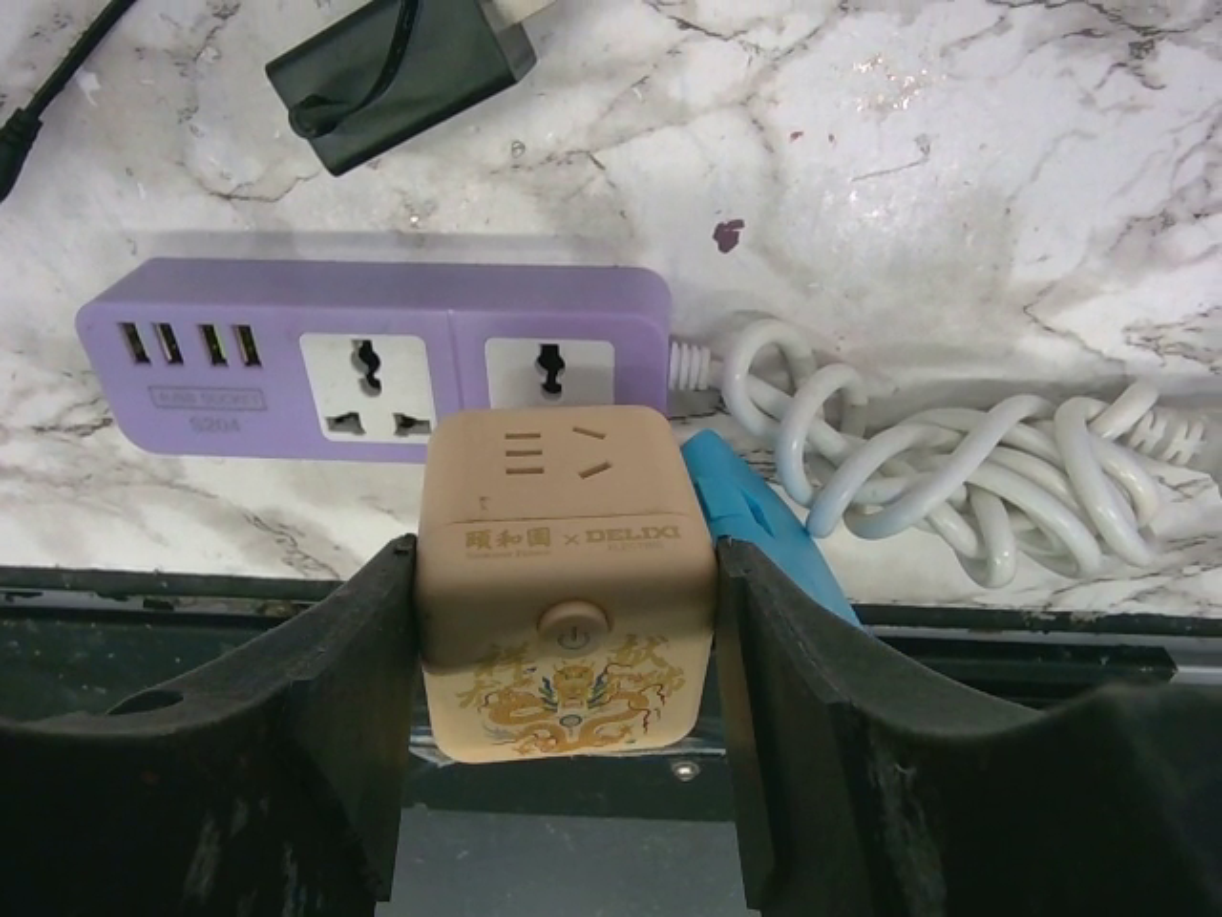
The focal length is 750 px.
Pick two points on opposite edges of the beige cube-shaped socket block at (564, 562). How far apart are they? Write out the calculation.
Real size ≈ 7.4 cm
Edges: (557, 407), (574, 753)
Apparent size = sqrt((574 - 557)^2 + (753 - 407)^2) = 346 px
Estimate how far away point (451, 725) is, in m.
0.14
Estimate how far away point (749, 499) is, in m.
0.18
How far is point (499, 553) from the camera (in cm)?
13.3
